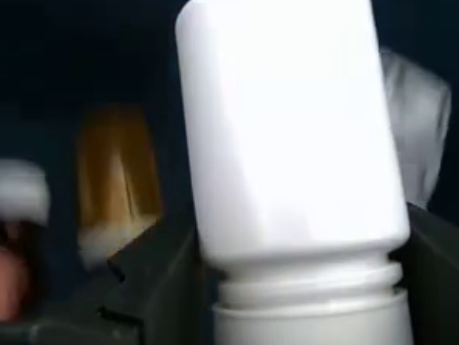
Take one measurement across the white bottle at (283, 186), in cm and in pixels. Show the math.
Actual span ≈ 3.6 cm
Opposite edges: (195, 199), (397, 171)
Span in pixels = √((397 - 195)² + (199 - 171)²) = 204 px
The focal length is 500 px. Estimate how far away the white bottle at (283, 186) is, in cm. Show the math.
Distance = focal length × actual span / span in pixels = 500 × 3.6 / 204 = 8.8 cm
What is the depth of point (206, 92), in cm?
9.0
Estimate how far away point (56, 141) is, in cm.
28.6
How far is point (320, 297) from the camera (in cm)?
8.0
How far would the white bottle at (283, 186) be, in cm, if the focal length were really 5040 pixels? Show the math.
Distance = focal length × actual span / span in pixels = 5040 × 3.6 / 204 = 88.9 cm
